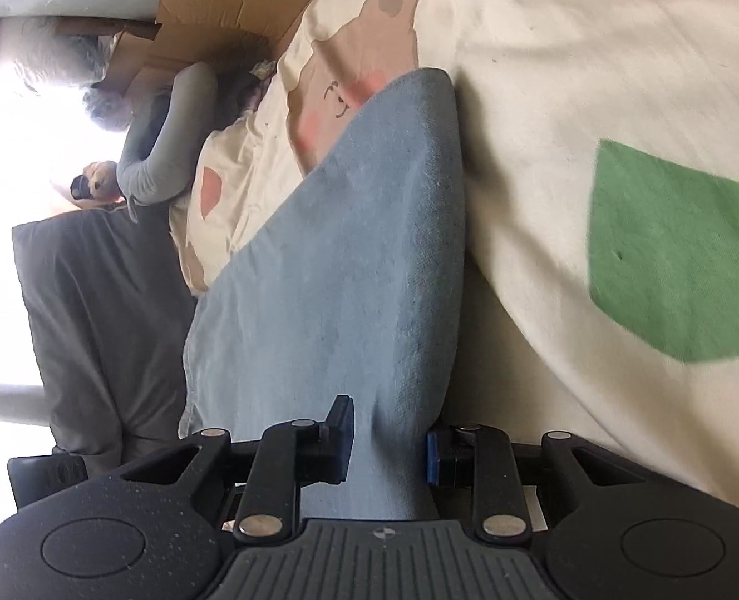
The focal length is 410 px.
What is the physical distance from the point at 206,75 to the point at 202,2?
13.5 cm

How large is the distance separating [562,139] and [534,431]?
91 millimetres

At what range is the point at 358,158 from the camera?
0.19 metres

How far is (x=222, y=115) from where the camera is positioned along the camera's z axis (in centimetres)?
59.0

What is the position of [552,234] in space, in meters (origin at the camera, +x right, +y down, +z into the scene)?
(0.055, -0.020, 0.115)

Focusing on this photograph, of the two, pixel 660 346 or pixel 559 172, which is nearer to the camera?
pixel 660 346

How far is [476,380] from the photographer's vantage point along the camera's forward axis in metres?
0.13

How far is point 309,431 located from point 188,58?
76.4cm

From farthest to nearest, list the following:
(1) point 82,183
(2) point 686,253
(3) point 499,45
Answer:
(1) point 82,183, (3) point 499,45, (2) point 686,253

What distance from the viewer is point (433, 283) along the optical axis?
126 millimetres

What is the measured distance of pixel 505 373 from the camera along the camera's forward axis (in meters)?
0.13

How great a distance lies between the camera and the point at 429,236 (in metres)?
0.13

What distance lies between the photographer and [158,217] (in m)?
0.70

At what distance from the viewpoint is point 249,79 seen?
1.882 ft

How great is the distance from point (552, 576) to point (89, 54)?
2.806 feet

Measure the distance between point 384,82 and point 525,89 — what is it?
0.12 m

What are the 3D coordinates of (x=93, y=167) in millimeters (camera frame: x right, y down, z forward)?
(-616, -296, 733)

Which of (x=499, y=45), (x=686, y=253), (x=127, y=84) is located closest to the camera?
(x=686, y=253)

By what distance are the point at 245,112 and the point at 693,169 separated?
2.056 ft

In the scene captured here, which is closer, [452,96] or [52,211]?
[452,96]

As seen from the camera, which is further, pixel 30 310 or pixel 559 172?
pixel 30 310

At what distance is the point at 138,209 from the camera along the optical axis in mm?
677

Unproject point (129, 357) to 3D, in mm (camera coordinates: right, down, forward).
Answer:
(-475, 111, 715)
